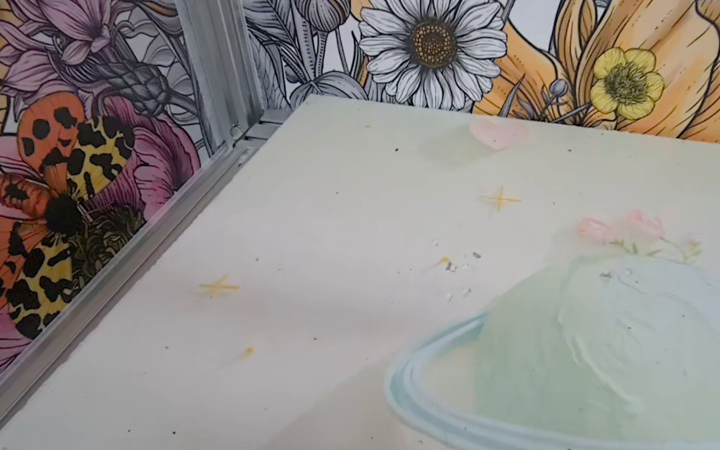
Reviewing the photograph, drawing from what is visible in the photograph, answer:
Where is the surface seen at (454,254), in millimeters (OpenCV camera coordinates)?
(60, 18, 293)

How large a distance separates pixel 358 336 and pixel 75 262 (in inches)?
7.87

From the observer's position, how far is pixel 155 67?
40.4 cm

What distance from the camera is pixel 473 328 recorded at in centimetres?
24.9

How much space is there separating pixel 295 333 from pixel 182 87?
255mm

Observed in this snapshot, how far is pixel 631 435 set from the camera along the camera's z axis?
0.194 meters

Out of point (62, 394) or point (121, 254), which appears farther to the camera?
point (121, 254)

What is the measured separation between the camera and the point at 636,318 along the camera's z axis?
242mm

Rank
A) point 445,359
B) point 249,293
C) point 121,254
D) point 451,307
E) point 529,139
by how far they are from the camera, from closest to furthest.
1. point 445,359
2. point 451,307
3. point 249,293
4. point 121,254
5. point 529,139

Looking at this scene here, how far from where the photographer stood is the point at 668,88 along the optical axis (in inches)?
14.49

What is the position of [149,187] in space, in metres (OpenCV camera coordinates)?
(-0.153, -0.024, 0.400)

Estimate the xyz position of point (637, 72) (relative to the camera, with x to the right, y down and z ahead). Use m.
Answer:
(0.227, -0.116, 0.370)

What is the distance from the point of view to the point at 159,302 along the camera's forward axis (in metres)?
0.294

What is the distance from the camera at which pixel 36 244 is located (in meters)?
0.320

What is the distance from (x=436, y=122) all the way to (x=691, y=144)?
0.717 ft

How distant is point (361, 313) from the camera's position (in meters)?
0.266

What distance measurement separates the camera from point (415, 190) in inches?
13.78

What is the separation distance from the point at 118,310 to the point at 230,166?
16.0 centimetres

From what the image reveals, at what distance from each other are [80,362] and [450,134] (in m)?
0.294

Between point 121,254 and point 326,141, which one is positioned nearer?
point 121,254

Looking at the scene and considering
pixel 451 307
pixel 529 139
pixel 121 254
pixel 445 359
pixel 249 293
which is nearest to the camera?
pixel 445 359

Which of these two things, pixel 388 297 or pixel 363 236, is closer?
pixel 388 297

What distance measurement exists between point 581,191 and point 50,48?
0.347 metres
